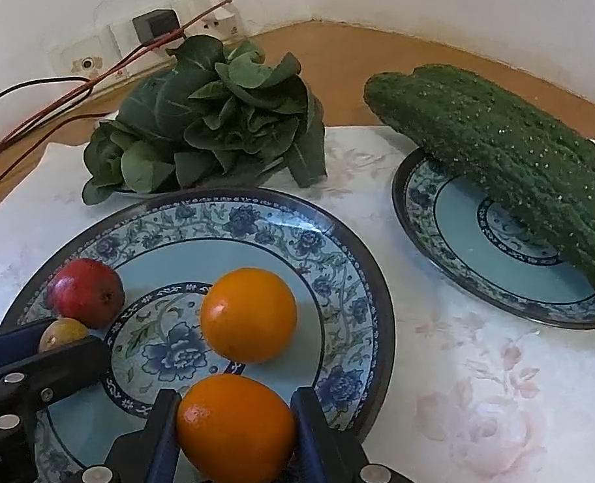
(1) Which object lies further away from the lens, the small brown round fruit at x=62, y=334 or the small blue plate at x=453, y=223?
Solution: small blue plate
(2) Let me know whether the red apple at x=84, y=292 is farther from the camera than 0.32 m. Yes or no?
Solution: no
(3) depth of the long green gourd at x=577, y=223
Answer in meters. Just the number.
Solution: 0.130
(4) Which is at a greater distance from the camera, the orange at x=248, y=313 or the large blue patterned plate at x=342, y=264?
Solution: large blue patterned plate
